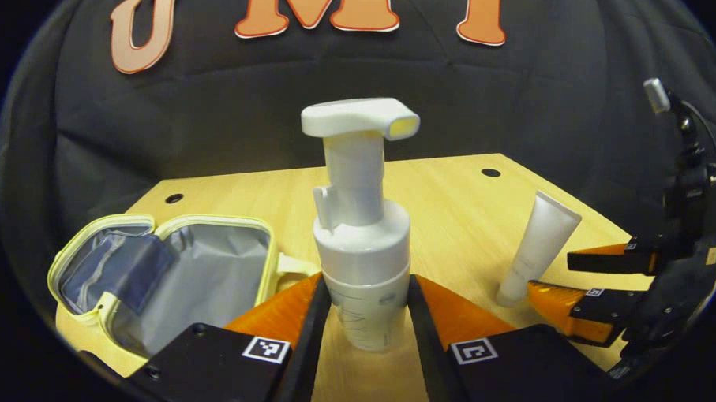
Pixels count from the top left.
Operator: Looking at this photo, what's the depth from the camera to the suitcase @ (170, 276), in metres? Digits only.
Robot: 0.321
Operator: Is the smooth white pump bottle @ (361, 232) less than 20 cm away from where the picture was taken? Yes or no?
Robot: Yes.
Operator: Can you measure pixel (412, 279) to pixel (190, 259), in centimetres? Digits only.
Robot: 41.1
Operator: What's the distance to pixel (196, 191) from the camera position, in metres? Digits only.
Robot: 0.589
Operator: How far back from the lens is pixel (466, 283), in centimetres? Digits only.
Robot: 33.5
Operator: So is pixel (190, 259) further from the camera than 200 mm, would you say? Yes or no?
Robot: Yes.
